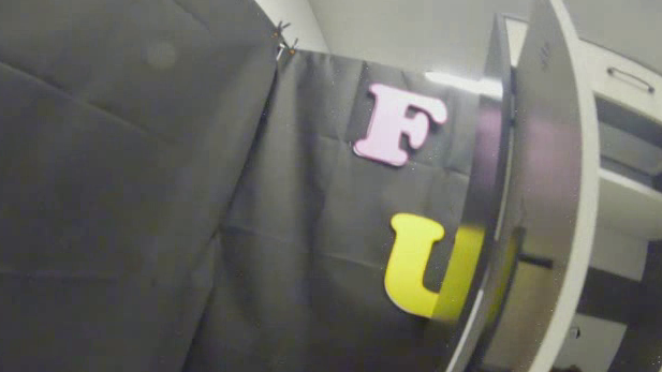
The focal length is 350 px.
The spot at (x=271, y=145) or the spot at (x=72, y=279), farther from camera?
Answer: spot at (x=271, y=145)
If you stretched a string from the spot at (x=72, y=279) straight to the spot at (x=357, y=307), how long would it be? Measure in mm. Just the number.
Answer: 833
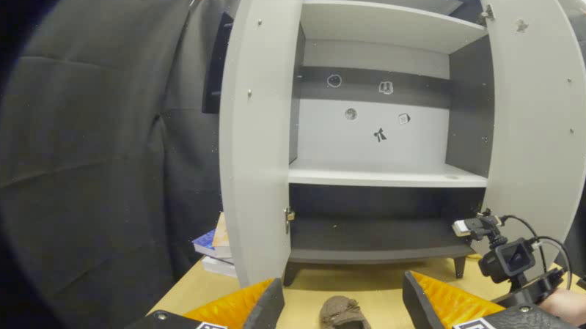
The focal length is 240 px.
The spot at (x=194, y=101) or the spot at (x=520, y=142), farther from camera?
Answer: spot at (x=194, y=101)
If you stretched a string from the spot at (x=520, y=142) straight to the spot at (x=430, y=112), how long would it be? Measure in mm. Just the number.
Answer: 417
